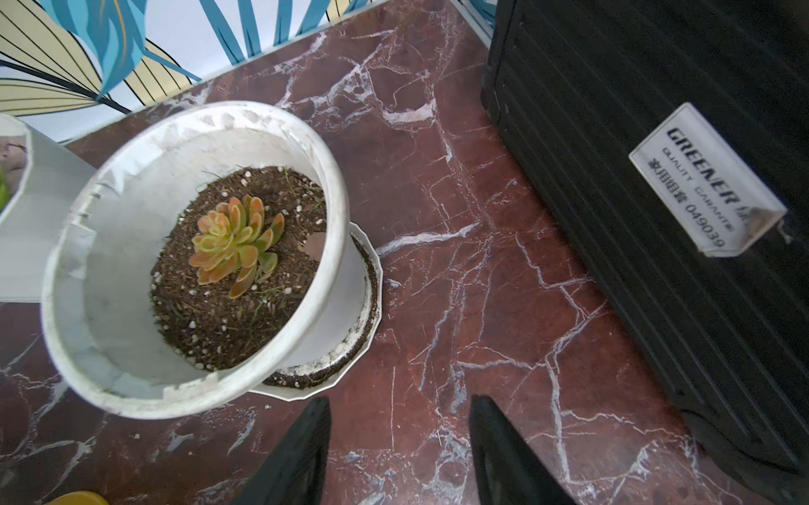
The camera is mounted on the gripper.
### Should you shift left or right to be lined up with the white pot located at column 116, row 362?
The white pot located at column 116, row 362? left.

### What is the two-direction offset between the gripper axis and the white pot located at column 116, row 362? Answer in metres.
Go 0.145 m left and 0.026 m down.

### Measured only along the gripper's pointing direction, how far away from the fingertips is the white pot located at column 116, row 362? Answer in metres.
0.042 m more.

